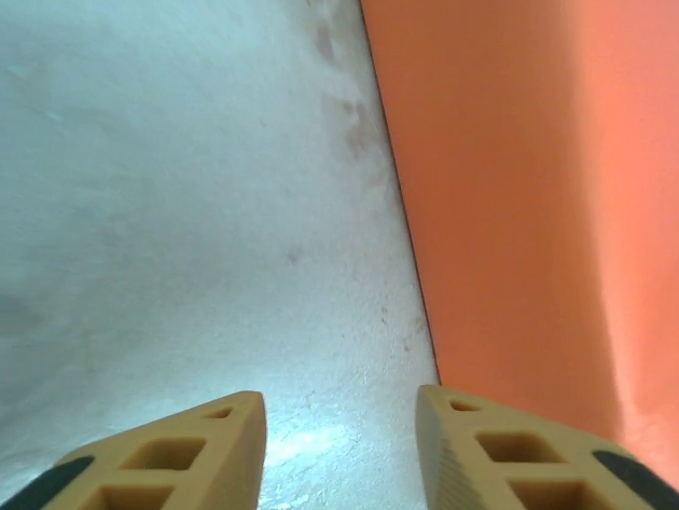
**What's the z-distance of pixel x=295, y=306 from the camera? Round it. Tell me briefly.**
It's roughly 13 centimetres from the lens.

**Estimate the camera's range to pixel x=24, y=288. Round it. Tell me briefly.**
Around 10 centimetres.

**Pixel x=82, y=208 further away than pixel x=467, y=326?**
Nope.

**Pixel x=220, y=101: more than 30 centimetres from the lens or not?**
Nope.

**Distance of pixel x=178, y=214 from the lens? Round it. Tell me briefly.**
Close to 11 centimetres.

**What distance separates pixel x=469, y=209 from the camera? Round it. Tell me briefly.**
About 13 centimetres from the camera.

**How much is the distance from pixel x=469, y=209 to pixel x=82, y=208? Round it. Tell me briefly.**
It comes to 11 centimetres.

